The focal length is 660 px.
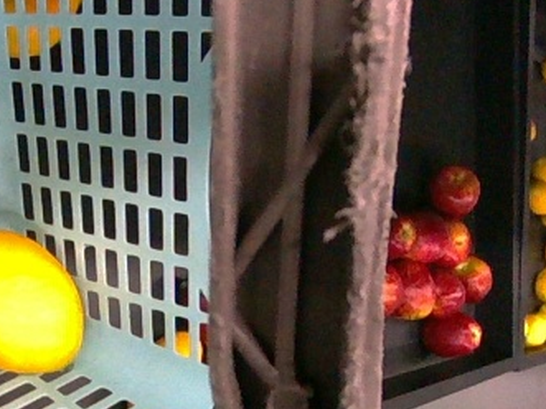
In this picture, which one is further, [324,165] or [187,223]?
[187,223]

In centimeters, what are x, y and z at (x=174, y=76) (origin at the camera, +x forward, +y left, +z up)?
(26.8, 4.0, 5.1)

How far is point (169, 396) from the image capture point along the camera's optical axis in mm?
299

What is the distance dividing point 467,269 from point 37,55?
0.85 metres

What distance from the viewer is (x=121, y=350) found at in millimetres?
316

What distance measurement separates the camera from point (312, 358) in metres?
0.07

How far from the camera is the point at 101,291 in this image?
31.7cm

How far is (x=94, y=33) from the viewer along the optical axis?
282 mm

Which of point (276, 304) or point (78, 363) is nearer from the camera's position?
point (276, 304)

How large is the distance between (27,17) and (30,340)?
149mm

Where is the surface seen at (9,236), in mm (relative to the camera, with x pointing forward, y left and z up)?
(302, 125, -15)

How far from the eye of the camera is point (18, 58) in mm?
319

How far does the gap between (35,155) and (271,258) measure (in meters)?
0.28

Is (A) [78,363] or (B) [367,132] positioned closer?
(B) [367,132]

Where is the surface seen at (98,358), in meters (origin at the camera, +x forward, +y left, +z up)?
(0.320, 0.088, -0.078)

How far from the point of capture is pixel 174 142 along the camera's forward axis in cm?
27.4

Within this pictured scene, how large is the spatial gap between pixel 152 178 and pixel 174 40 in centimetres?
5.8

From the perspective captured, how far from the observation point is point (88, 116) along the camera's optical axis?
29.3cm

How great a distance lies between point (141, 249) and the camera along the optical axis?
11.70 inches
